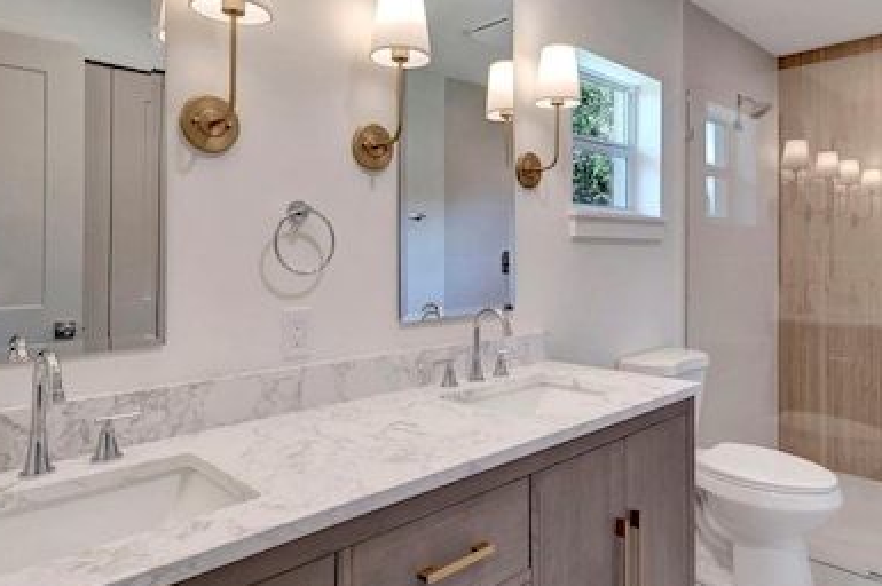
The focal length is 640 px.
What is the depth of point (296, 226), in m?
1.524
